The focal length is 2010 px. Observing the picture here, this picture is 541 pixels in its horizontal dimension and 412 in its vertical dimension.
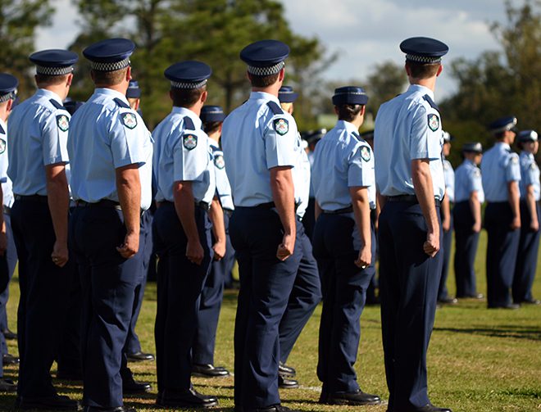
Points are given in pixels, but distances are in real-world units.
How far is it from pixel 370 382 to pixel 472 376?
107 cm

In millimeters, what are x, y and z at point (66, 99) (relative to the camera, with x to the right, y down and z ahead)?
(-2077, -1086, 20484)

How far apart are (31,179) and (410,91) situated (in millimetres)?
2690

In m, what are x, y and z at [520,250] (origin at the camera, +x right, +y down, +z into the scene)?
(3.62, 0.64, 29.11)

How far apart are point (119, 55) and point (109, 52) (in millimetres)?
63

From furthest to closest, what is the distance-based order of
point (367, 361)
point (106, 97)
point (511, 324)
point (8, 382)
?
point (511, 324) → point (367, 361) → point (8, 382) → point (106, 97)

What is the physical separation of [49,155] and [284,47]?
172 centimetres

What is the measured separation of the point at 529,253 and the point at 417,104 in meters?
16.7

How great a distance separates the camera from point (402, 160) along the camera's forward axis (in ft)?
42.0

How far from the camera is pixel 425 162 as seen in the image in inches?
491

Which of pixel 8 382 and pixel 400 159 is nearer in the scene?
pixel 400 159

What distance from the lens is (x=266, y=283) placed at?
12.8 m

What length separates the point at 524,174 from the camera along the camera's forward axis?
2780 centimetres

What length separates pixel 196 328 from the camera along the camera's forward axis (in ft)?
51.2

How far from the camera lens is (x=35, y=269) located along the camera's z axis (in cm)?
1365

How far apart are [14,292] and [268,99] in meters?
18.5

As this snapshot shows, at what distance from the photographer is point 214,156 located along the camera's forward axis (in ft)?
57.3

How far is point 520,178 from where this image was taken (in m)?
27.4

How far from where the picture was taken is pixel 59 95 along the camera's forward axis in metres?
14.1

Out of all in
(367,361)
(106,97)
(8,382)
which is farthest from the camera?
(367,361)

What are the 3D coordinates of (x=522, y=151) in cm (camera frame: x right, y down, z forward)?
(356, -78, 2841)

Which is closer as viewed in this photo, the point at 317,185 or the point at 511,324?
the point at 317,185

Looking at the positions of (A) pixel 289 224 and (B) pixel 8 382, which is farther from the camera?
(B) pixel 8 382
